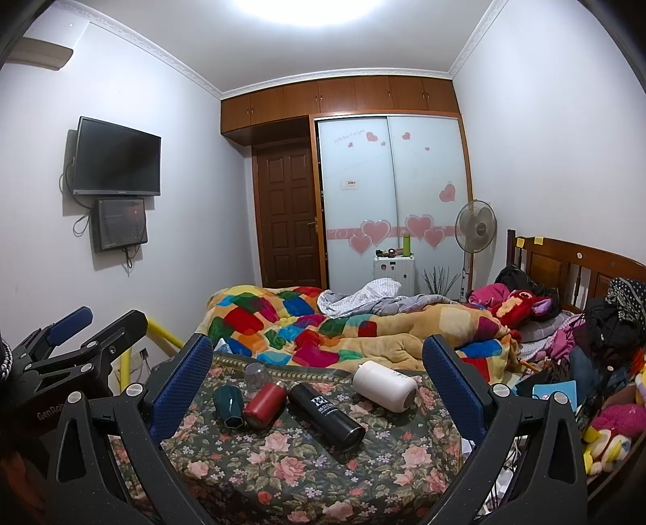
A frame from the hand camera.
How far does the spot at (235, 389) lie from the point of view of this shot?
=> about 50.6 centimeters
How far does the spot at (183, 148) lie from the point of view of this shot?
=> about 171.8 centimeters
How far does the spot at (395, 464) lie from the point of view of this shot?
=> about 32.4 centimeters
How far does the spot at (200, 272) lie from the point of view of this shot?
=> about 205.8 centimeters
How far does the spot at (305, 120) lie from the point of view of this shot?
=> about 226.4 centimeters
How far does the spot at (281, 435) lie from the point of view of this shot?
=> about 42.3 centimeters
